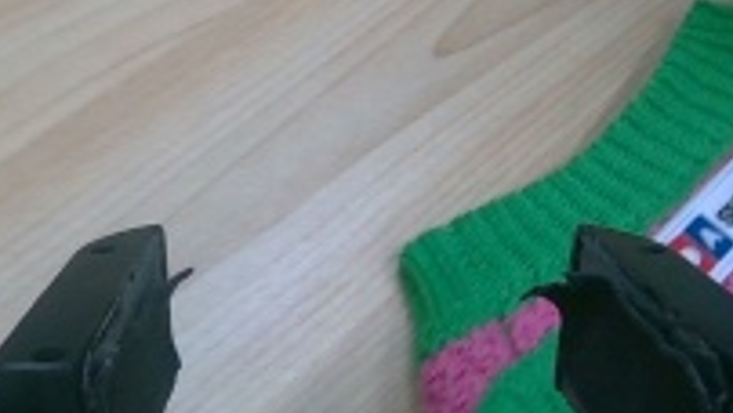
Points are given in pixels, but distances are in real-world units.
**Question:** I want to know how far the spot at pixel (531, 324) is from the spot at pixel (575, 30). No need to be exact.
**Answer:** 3 inches

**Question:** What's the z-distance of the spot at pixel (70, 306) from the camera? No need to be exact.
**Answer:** 3 inches

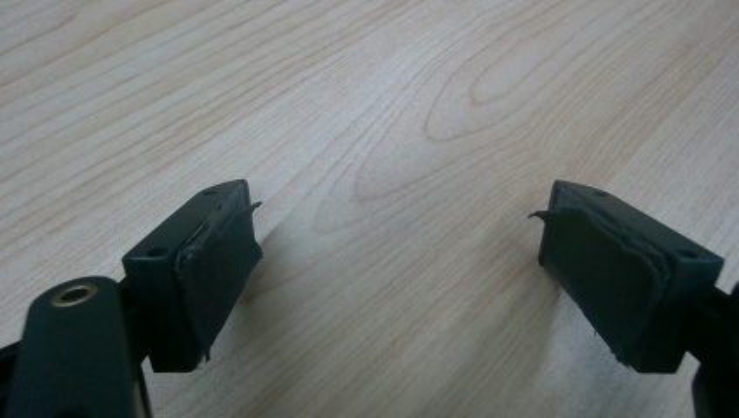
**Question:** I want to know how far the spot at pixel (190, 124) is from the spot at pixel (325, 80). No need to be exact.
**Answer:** 2 inches

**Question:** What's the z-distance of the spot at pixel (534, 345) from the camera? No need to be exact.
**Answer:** 4 inches

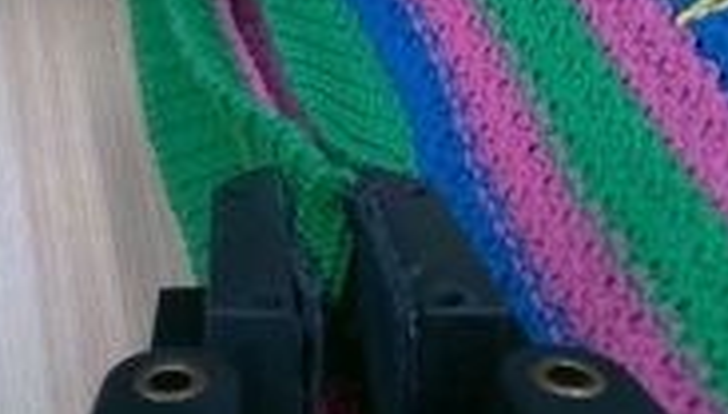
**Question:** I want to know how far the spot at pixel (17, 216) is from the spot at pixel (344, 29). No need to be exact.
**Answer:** 3 inches

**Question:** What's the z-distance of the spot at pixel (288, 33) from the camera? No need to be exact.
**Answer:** 6 inches

